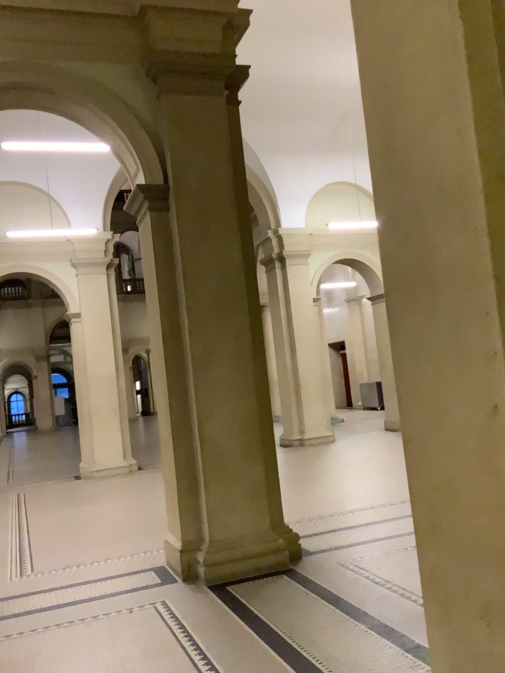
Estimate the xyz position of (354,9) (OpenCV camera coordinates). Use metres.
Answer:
(0.33, -1.06, 2.20)

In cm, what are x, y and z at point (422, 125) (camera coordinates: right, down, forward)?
(49, -61, 194)

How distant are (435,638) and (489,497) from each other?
1.93 feet

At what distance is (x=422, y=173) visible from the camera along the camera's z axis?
1961 millimetres

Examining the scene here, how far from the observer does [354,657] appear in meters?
3.57

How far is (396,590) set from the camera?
4.53m

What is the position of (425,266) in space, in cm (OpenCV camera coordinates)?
(51, -21, 198)

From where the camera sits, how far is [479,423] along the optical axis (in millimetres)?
1813

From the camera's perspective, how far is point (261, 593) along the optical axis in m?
4.78

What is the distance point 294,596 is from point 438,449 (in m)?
3.01

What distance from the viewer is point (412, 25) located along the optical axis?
1948mm

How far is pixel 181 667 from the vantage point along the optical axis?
146 inches

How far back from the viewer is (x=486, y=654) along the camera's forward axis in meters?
1.85

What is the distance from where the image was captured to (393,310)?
6.97 ft
